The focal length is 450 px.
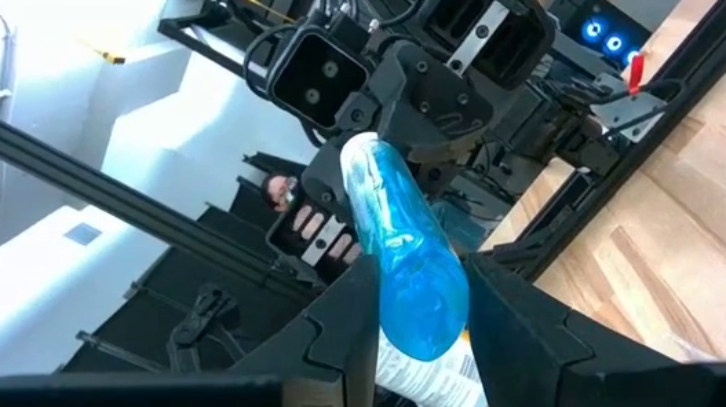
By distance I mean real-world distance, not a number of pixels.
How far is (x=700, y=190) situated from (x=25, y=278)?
4.247 m

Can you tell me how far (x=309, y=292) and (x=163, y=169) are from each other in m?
3.626

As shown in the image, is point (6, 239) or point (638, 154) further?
point (6, 239)

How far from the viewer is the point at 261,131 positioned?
4.077 metres

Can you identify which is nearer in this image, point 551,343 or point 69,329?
point 551,343

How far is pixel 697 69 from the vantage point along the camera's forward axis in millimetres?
443

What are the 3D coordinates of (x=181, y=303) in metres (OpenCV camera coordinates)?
(-1.141, 0.629, 2.878)

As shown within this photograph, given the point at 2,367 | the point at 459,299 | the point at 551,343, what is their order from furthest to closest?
the point at 2,367 > the point at 459,299 > the point at 551,343

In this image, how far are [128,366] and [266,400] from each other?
2746 mm

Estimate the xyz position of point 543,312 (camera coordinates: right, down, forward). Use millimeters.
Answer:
(31, 19, 75)

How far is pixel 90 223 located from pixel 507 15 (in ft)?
14.521

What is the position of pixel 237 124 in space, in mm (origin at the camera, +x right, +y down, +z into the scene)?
(-1111, -707, 4062)

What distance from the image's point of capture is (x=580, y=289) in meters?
0.472

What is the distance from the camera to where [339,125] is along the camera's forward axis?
0.256 m

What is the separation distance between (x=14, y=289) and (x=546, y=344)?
427.7cm

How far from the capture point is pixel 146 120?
396.1cm

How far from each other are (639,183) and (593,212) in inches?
2.40

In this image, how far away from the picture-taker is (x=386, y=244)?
10.8 centimetres

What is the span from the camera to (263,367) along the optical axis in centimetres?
5.9

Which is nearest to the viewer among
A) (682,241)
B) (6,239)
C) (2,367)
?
(682,241)

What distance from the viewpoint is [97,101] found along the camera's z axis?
12.539 feet

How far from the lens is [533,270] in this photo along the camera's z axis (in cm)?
55.2

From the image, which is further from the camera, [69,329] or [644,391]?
[69,329]
